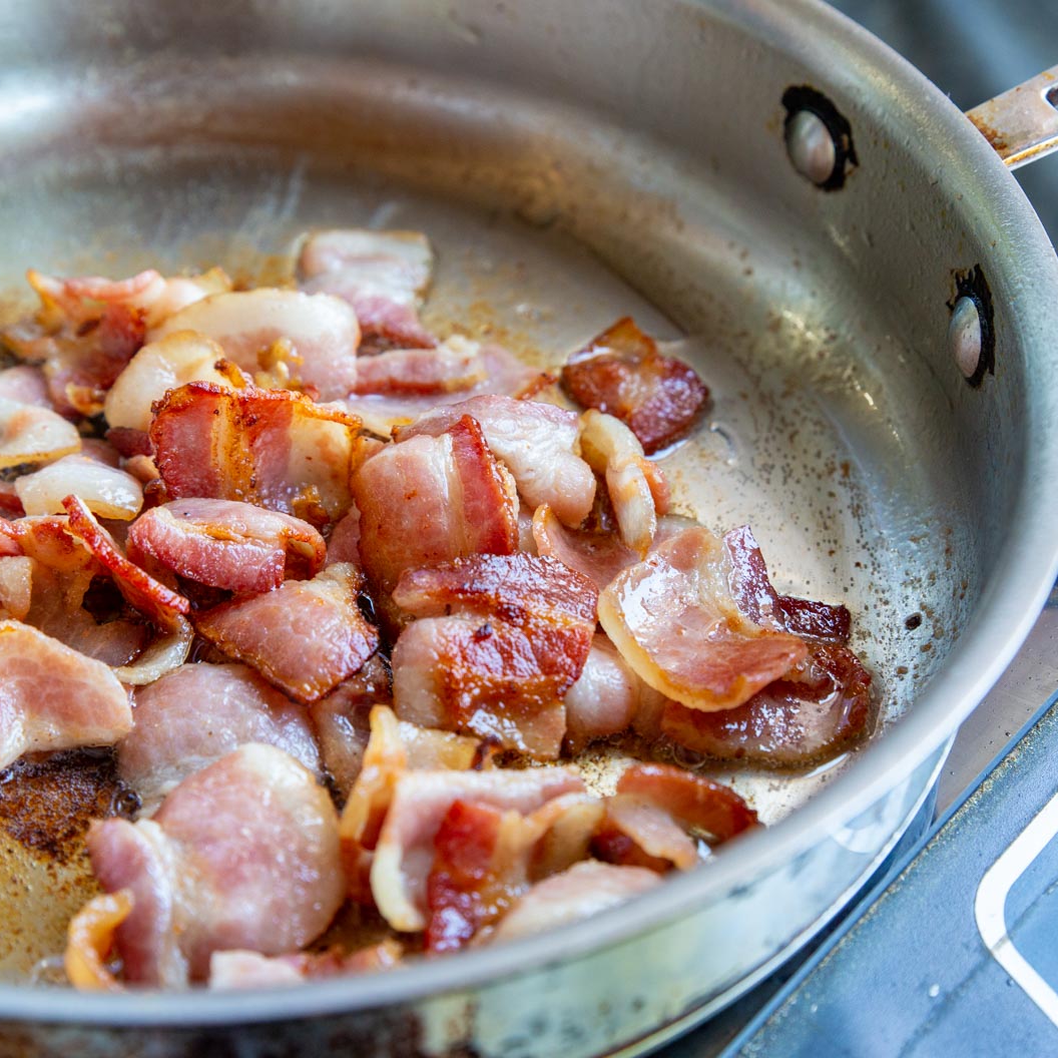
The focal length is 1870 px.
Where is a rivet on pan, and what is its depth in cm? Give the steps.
Position in the image: (971, 327)
Endpoints: (971, 268), (974, 388)
Size in the image = sqrt((974 - 971)^2 + (388 - 268)^2) = 120 px
True size ≈ 2.3 cm
Distance from the camera = focal length * true size / size in the image = 1870 * 2.3 / 120 = 35.8 cm
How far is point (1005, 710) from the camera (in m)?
0.326
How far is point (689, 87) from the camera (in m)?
0.419
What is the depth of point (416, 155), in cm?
44.9
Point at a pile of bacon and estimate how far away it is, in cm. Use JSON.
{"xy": [283, 609], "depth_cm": 32.2}
